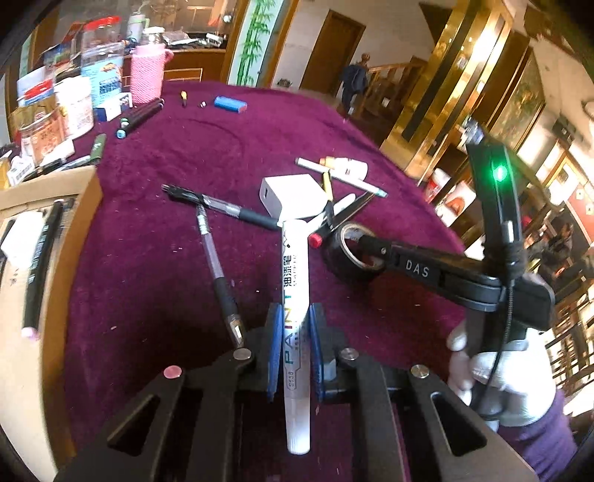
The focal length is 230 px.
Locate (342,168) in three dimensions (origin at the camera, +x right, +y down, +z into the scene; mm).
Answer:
(69, -119, 315)

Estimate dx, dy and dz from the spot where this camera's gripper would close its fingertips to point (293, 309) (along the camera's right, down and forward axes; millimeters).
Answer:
(-1, -5, -17)

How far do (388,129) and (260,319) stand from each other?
3.101 metres

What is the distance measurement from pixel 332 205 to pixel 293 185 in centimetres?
4.7

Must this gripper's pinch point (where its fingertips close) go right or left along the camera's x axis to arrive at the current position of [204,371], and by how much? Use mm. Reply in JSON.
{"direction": "left", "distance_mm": 32}

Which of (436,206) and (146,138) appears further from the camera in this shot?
(436,206)

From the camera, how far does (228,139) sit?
0.314m

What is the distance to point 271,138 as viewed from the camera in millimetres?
354

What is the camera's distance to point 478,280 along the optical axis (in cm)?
9.1

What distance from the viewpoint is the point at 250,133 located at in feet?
1.135

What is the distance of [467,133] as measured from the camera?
1638 mm

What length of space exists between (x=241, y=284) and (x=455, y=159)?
273.5 cm

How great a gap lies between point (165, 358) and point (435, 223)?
15.87 inches

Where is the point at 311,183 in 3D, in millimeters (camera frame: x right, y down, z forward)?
(17, -72, 242)

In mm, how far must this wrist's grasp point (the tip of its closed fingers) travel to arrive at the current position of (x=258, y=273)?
64

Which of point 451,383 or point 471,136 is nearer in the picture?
point 451,383

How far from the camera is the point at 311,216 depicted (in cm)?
24.1

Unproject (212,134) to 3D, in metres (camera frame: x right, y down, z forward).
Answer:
(-0.133, -0.185, 0.314)

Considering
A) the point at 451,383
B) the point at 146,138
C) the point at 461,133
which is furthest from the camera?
the point at 461,133

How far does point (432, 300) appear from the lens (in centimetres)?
22.4

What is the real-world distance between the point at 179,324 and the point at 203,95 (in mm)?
544

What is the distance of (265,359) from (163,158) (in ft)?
0.919

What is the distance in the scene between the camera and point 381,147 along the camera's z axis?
82.82 inches

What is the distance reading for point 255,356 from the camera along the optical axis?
0.257 feet

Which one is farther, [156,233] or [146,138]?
[146,138]

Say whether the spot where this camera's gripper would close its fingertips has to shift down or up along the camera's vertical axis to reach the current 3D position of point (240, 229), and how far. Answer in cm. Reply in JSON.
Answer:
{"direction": "up", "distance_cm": 5.4}

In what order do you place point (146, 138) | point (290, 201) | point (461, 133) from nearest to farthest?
point (290, 201) → point (146, 138) → point (461, 133)
